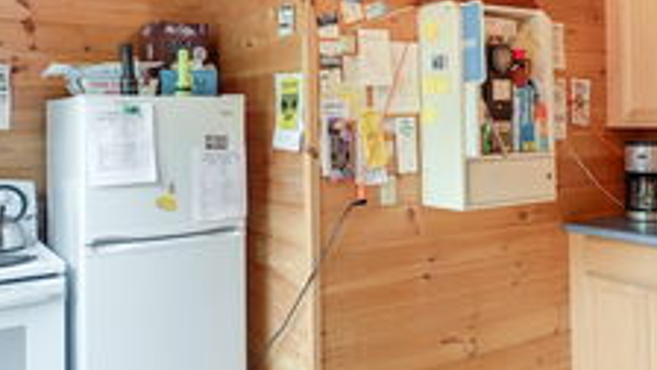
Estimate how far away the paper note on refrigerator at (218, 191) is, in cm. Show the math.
Opposite edges: (218, 149), (218, 224)
Real size: about 26.8 cm
Size in the image = 224 - 149 = 75 px
Focal length: about 670 px
Distance from the camera = focal length * real size / size in the image = 670 * 26.8 / 75 = 239.4 cm
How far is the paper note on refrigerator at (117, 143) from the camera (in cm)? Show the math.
Opposite edges: (121, 98), (121, 187)
Real size: about 29.6 cm
Size in the image = 187 - 98 = 89 px
Distance from the camera = focal length * real size / size in the image = 670 * 29.6 / 89 = 222.8 cm
